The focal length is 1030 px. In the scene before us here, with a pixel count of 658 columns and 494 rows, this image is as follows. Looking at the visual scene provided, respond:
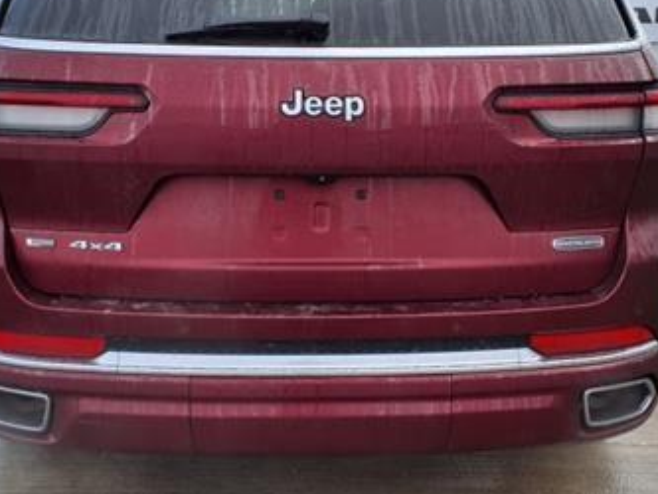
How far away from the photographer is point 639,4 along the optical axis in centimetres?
1092

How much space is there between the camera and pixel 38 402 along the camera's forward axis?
2515 millimetres

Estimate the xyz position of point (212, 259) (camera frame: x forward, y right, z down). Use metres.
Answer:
(2.42, -0.28, 0.03)

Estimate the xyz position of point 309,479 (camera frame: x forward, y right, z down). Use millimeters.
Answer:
(3476, -67, 773)

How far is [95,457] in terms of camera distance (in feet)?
11.9

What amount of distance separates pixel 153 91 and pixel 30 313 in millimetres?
618

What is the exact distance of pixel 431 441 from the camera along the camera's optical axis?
2515mm

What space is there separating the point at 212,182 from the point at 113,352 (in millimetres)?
474

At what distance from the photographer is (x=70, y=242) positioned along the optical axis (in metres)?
2.45

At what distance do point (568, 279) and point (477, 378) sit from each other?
1.10 feet

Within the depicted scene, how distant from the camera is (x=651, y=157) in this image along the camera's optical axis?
2.56 meters

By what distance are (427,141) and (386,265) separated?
12.2 inches

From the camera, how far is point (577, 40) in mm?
2565

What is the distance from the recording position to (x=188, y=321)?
7.96ft

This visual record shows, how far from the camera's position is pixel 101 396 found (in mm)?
2462

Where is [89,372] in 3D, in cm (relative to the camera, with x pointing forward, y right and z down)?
(246, -57, 30)

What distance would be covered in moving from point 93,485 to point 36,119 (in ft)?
4.89

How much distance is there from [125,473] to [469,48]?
1.90 meters
